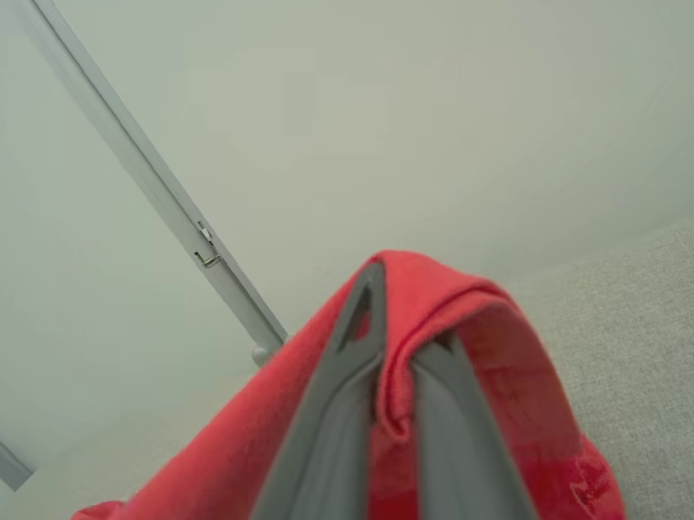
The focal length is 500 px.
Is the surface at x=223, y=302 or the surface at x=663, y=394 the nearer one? The surface at x=663, y=394.
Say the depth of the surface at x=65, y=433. 113.8 centimeters.
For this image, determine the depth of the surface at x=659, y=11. 47.6 centimeters.
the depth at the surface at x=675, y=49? 48.9 centimeters.
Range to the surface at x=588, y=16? 50.0 centimeters.
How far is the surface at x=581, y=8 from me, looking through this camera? 49.8 centimeters.
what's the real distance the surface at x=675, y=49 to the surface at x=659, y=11 4.4 centimeters.
